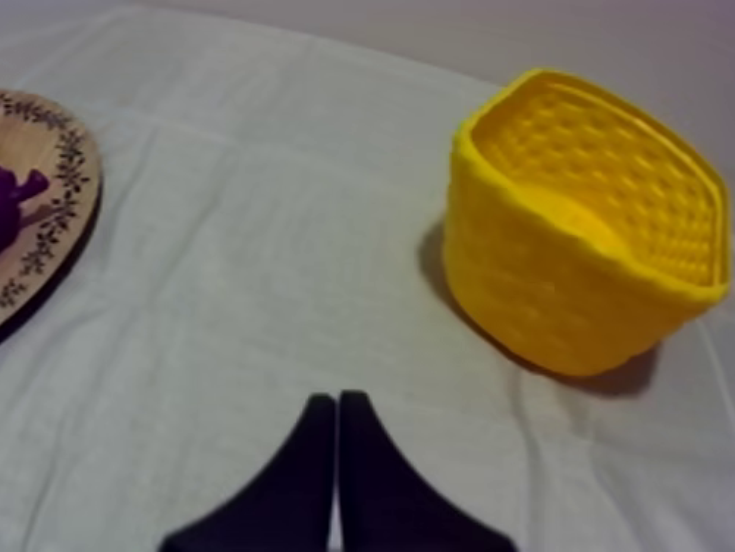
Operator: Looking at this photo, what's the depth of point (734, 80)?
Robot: 539 millimeters.
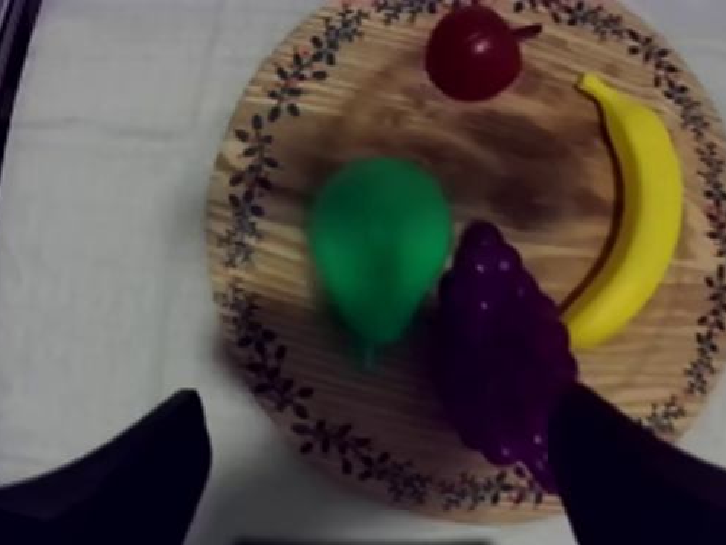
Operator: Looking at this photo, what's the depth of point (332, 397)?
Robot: 268 millimeters.
